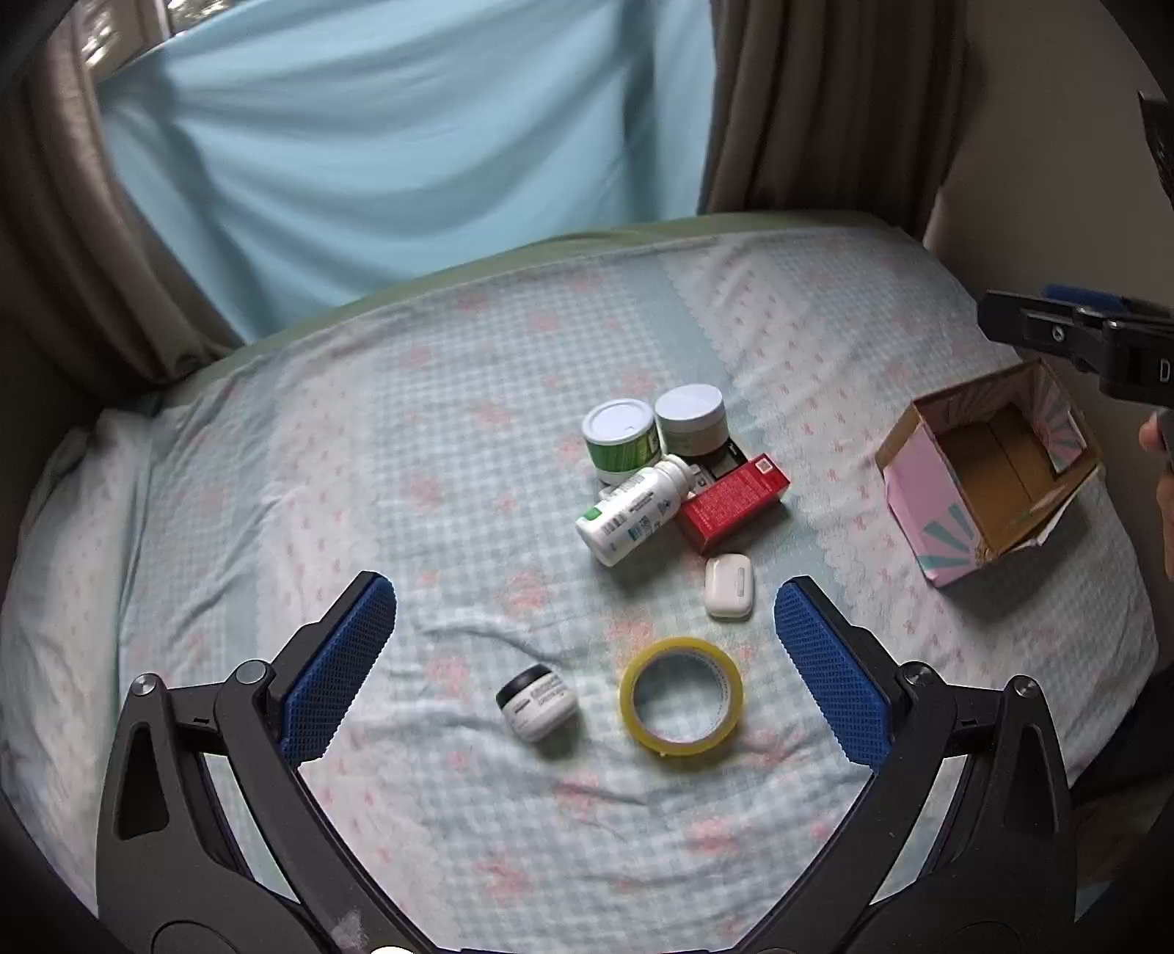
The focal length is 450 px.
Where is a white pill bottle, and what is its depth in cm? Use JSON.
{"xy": [637, 508], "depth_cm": 36.8}
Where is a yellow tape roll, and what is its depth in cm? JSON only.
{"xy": [703, 650], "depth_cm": 32.0}
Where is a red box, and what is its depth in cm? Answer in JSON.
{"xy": [711, 514], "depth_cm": 38.5}
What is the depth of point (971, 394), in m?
0.37
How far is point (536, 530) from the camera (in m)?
0.43
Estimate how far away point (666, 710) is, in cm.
32.6
